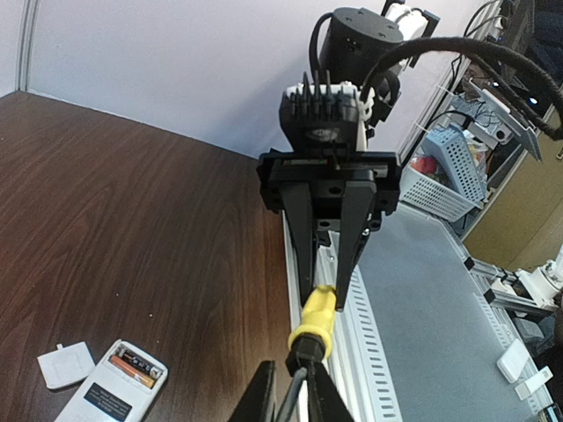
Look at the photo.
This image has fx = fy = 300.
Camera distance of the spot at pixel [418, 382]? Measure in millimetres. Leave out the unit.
320

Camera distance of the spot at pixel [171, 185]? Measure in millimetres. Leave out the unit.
445

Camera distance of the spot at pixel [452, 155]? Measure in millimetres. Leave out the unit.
742

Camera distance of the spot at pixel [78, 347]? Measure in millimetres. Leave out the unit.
199

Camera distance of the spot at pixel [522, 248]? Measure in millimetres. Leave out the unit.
1961

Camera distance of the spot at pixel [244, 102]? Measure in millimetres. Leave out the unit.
606

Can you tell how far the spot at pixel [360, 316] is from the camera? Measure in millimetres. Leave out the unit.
383

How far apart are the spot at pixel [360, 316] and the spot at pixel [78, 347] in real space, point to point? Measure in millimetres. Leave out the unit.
338

